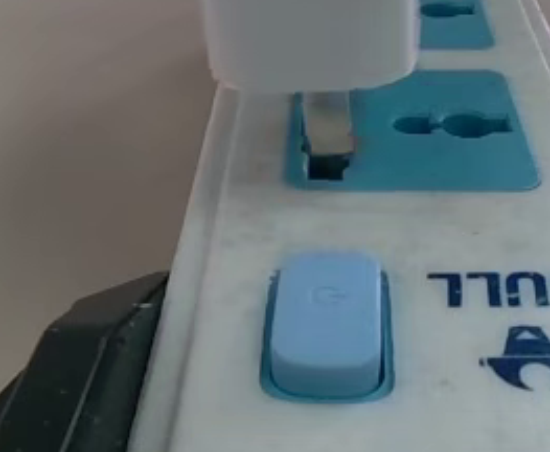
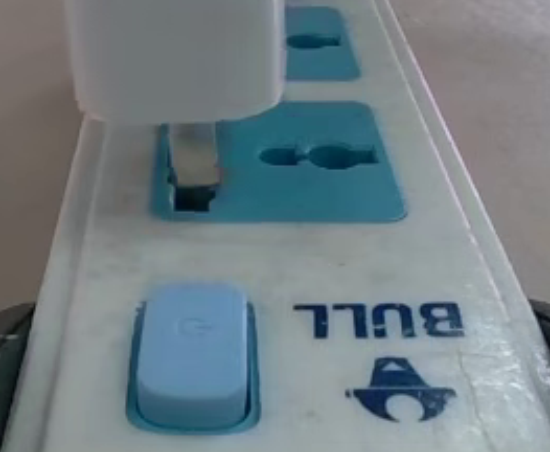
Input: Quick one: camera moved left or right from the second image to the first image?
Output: Left
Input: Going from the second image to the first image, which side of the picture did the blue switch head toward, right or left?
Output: Right
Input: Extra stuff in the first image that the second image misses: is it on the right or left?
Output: Left
